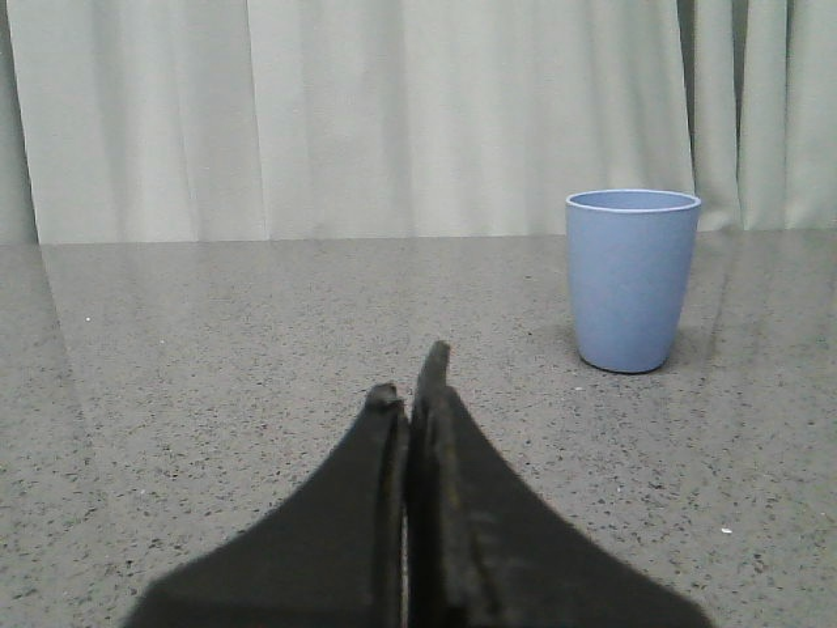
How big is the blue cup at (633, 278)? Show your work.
Real size ≈ 12.3 cm
Edge pixels: (633, 189), (633, 373)
Size in the image = 373 − 189 = 184 px
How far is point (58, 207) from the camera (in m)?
0.81
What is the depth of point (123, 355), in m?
0.46
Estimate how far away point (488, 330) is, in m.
0.49
